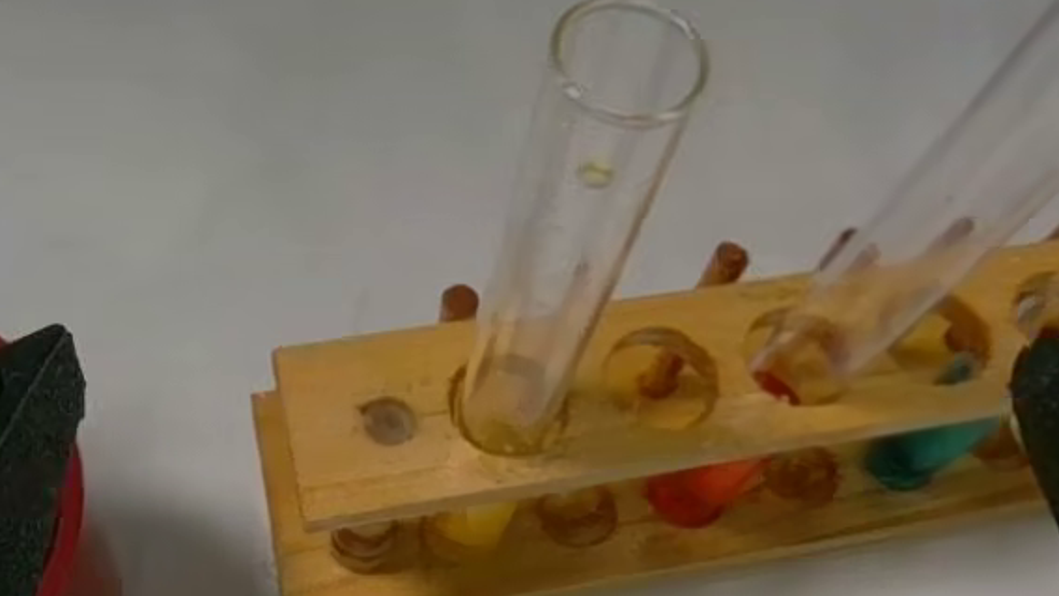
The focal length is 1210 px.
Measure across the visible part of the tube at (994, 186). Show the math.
True size ≈ 1.7 cm
Edges: (944, 133), (1026, 220)
Size in the image = √((1026 - 944)² + (220 - 133)²) = 120 px
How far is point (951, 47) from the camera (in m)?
0.403
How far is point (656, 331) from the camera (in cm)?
23.6
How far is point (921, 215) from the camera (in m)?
0.187
